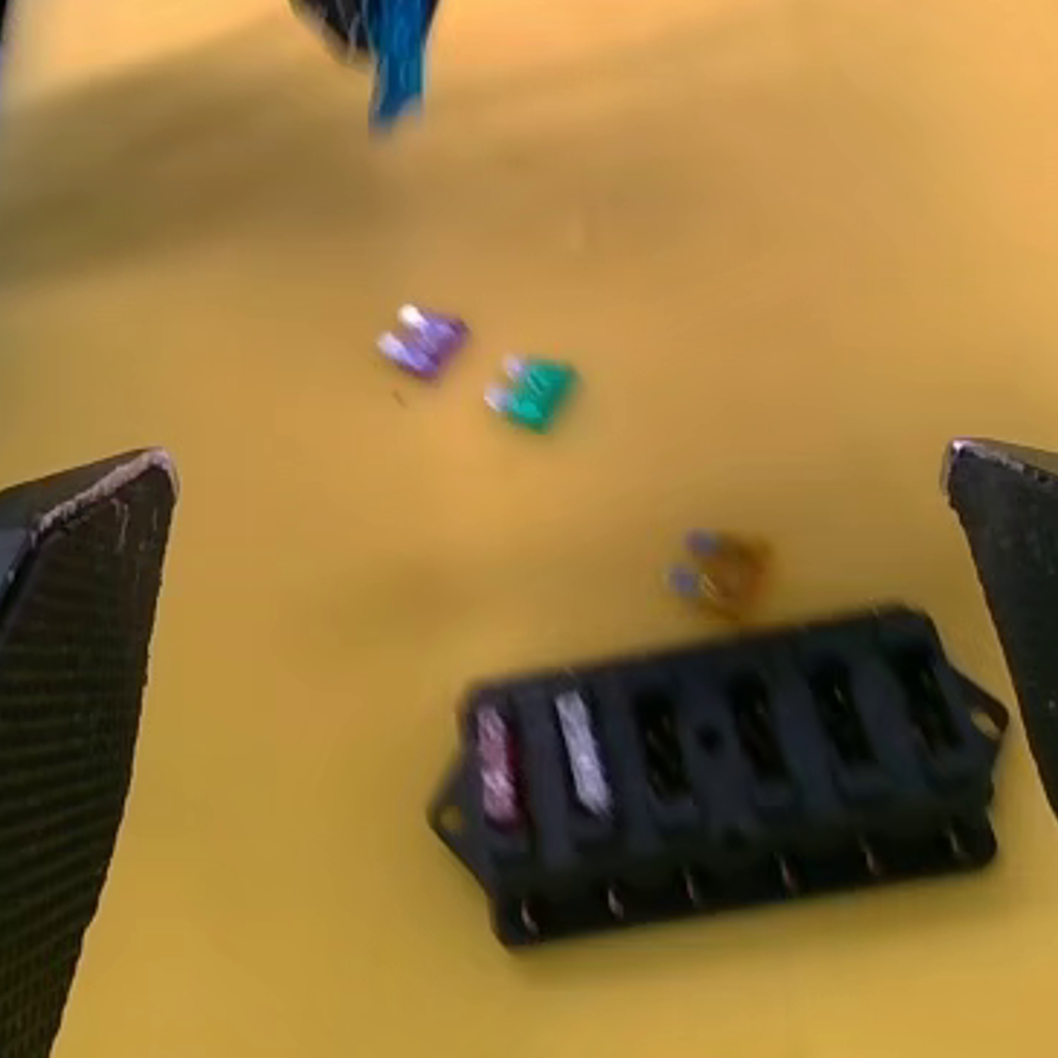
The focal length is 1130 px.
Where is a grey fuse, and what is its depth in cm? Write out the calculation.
Location: (584, 757)
Edges: (568, 691), (598, 815)
Size in pixels = √((598 − 568)² + (815 − 691)²) = 128 px
True size ≈ 2.2 cm
Distance from the camera = focal length × true size / size in pixels = 1130 × 2.2 / 128 = 19.4 cm
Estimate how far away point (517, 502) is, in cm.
26.0
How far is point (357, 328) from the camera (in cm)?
29.8
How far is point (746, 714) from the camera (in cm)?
20.3
